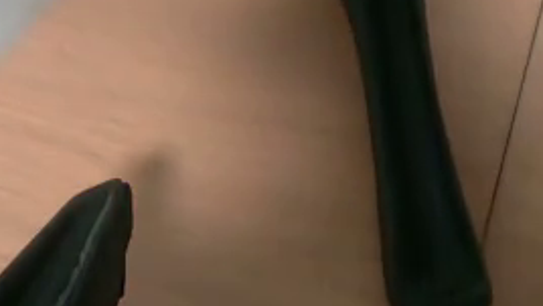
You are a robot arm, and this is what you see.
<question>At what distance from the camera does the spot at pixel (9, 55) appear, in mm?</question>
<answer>From the lens, the spot at pixel (9, 55) is about 191 mm away.</answer>
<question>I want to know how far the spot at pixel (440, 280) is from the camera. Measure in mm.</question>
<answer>From where the picture was taken, the spot at pixel (440, 280) is about 146 mm away.</answer>
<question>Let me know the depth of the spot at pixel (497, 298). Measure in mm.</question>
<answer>Measured from the camera, the spot at pixel (497, 298) is 155 mm away.</answer>
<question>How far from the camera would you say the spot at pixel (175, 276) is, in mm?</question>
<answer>From the viewpoint of this photo, the spot at pixel (175, 276) is 162 mm away.</answer>
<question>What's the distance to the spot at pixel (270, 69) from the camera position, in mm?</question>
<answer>The spot at pixel (270, 69) lies at roughly 187 mm from the camera.</answer>
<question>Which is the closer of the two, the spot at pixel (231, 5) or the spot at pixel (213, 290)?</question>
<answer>Of the spot at pixel (231, 5) and the spot at pixel (213, 290), the one in front from the camera's view is the spot at pixel (213, 290).</answer>
